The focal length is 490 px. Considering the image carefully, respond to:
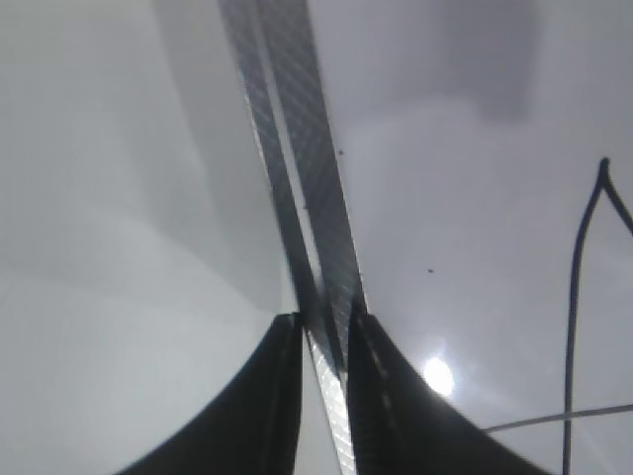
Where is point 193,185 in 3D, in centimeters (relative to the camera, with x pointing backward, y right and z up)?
(-13.6, -3.4, 1.0)

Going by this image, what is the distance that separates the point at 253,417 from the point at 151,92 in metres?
0.088

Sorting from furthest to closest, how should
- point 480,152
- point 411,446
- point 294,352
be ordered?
point 480,152
point 294,352
point 411,446

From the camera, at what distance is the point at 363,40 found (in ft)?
0.392

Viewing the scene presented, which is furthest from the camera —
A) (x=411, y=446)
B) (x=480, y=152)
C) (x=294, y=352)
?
(x=480, y=152)

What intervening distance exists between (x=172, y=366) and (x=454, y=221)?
0.101 metres

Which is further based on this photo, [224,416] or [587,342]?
[587,342]

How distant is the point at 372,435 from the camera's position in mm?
83

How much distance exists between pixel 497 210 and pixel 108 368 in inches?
5.19

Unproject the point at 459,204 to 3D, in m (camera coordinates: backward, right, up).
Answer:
(-0.141, 0.041, 0.005)

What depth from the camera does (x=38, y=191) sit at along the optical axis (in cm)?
13.7

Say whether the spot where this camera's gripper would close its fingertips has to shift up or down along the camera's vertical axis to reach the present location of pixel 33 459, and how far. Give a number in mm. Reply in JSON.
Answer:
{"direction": "down", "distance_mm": 47}

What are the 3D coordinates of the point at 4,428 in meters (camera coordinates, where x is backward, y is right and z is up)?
(-0.165, -0.105, -0.070)

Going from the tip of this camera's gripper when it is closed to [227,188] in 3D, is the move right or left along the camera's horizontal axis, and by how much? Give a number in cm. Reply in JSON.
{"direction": "left", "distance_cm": 2.8}

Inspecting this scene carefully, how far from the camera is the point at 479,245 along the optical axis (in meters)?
0.147

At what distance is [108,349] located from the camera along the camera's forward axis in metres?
0.157

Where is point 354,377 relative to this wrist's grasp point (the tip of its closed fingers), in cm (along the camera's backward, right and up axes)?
(1.6, 0.5, 0.2)

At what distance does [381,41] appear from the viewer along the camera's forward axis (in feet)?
0.394

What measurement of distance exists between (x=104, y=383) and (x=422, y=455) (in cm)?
13.0

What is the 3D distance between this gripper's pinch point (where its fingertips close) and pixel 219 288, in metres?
0.046

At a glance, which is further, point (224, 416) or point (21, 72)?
point (21, 72)

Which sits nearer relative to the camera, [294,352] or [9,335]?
[294,352]

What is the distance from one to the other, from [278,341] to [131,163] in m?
0.068

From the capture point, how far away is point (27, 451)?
168 mm

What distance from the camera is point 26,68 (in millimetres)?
124

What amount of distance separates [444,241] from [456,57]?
5.2 centimetres

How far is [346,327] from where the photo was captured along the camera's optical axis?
0.441ft
